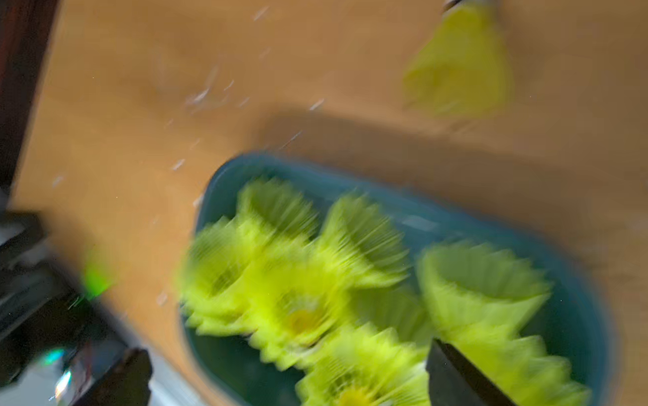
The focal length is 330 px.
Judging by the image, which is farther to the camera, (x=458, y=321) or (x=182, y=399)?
(x=182, y=399)

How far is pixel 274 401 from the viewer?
246 millimetres

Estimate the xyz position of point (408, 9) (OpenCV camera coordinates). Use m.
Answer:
(0.062, -0.138, 0.256)

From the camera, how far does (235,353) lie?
26.3cm

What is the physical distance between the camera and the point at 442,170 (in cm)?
25.0

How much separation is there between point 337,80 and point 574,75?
0.152 meters

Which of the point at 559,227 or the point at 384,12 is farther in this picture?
the point at 384,12

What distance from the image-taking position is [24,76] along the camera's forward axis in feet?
1.538

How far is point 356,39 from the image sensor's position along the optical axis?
26.9cm

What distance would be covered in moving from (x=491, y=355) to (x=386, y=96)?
6.64 inches

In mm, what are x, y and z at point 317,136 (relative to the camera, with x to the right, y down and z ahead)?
(-7, -53, 282)

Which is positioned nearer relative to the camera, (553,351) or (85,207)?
(553,351)

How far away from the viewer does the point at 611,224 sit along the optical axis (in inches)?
8.65

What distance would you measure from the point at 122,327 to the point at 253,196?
0.256 m

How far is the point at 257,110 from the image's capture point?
30.2cm

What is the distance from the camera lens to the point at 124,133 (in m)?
0.369

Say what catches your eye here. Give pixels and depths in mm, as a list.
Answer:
- packed shuttlecocks (313, 307): 223 mm

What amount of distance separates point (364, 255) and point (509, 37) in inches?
6.51
